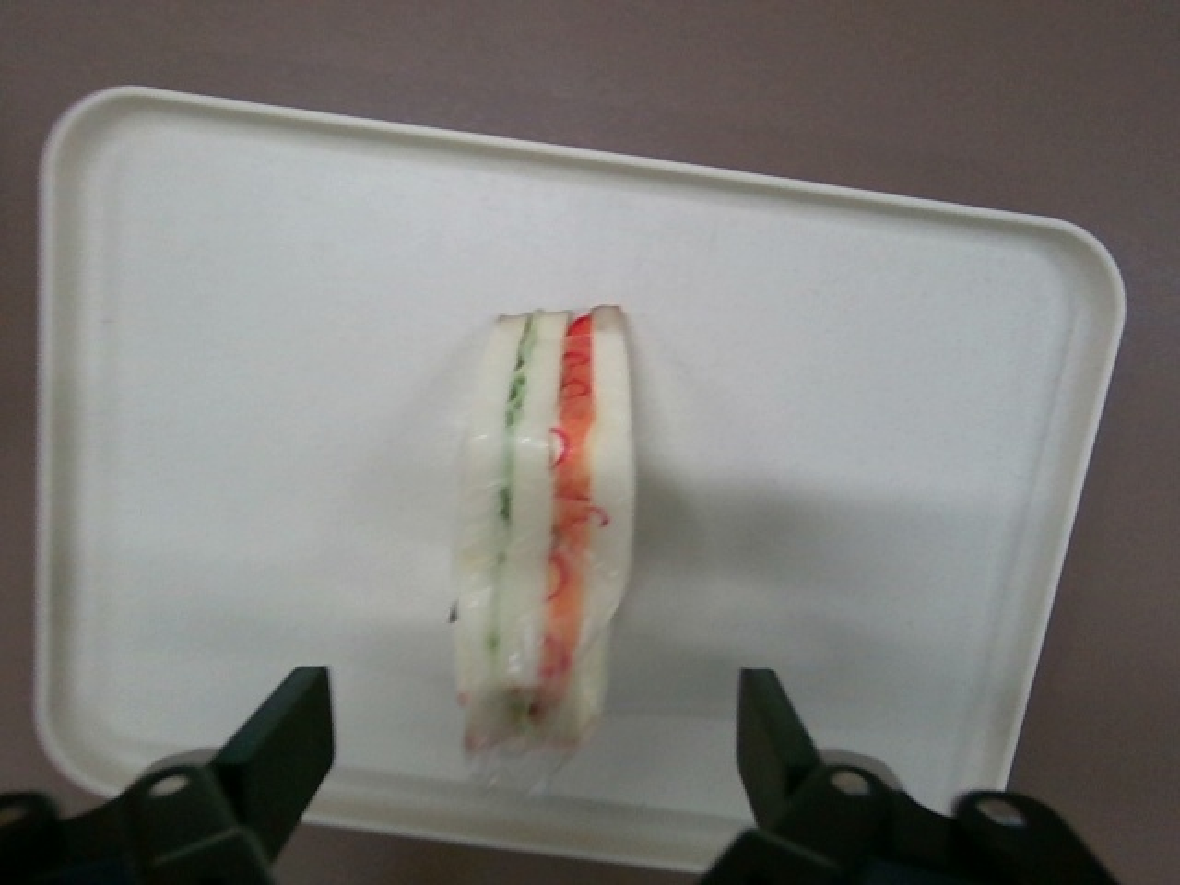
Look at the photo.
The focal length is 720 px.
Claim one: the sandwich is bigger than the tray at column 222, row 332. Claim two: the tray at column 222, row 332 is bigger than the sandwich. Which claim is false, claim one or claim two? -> Claim one.
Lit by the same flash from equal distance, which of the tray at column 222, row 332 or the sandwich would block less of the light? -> The sandwich.
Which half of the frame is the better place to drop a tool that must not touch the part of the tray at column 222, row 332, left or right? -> Right.
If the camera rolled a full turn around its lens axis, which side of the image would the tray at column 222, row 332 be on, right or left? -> Left.
